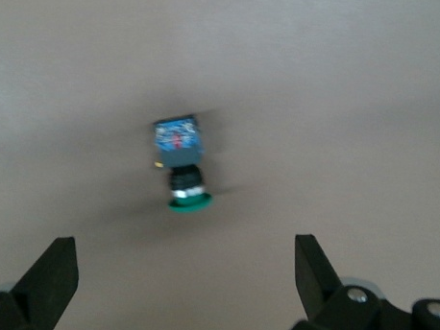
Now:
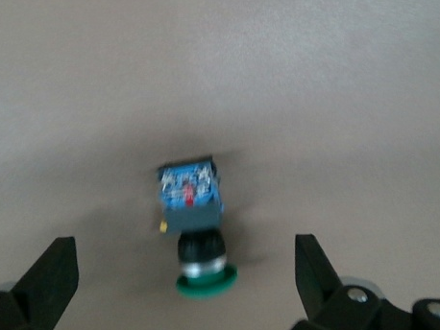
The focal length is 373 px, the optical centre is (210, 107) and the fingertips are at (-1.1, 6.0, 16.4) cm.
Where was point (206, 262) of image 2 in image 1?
[189, 187]
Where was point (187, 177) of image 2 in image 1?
[176, 130]
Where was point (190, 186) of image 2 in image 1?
[178, 136]
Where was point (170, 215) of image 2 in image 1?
[164, 155]
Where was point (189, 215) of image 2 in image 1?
[178, 155]
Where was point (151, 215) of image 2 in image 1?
[149, 155]
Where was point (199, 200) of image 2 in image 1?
[185, 145]
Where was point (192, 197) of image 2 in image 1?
[180, 143]
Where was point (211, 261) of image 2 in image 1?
[194, 187]
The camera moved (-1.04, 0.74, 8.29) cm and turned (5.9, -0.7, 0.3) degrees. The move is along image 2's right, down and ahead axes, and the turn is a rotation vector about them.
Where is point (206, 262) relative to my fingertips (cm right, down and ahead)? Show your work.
Match in image 1: (189, 187)
Lens distortion: small
With the camera's turn undone = (189, 187) rotated by (-5.9, 0.7, -0.3) degrees = (194, 228)
Parallax in y = 228 - 262 = -34 px
Pixels from centre = 228 - 107 = 121 px
Depth = (focal length * move down - pixels from centre * move ahead) / parallax = (373 * 0.74 - 121 * 8.29) / (-34) = (276.02 - 1003.09) / (-34) = -727.07 / (-34) = 21.4 cm
Right of the camera = (x - centre x) * depth / focal length = (206 - 210) * 21.4 / 373 = -0.2 cm
Down from the camera = (y - centre y) * depth / focal length = (262 - 107) * 21.4 / 373 = 8.9 cm
Offset = (right, down, depth) - fingertips = (-0.2, 8.9, 21.4) - (-1.1, 6.0, 16.4) = (0.9, 2.9, 5.0) cm
If I closed now, would that point be between the fingertips? no
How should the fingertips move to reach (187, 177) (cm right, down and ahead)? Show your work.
Match in image 1: (176, 130)
Lens distortion: small
With the camera's turn undone = (176, 130) rotated by (-5.9, 0.7, -0.3) degrees = (180, 169)
Parallax in y = 169 - 177 = -8 px, too small to triangulate
Depth by eye ≈ 21.6 cm
Right of the camera = (x - centre x) * depth / focal length = (187 - 210) * 21.6 / 373 = -1.3 cm
Down from the camera = (y - centre y) * depth / focal length = (177 - 107) * 21.6 / 373 = 4.1 cm
Offset = (right, down, depth) - fingertips = (-1.3, 4.1, 21.6) - (-1.1, 6.0, 16.4) = (-0.2, -1.9, 5.2) cm
If I closed now, would that point be between the fingertips? no
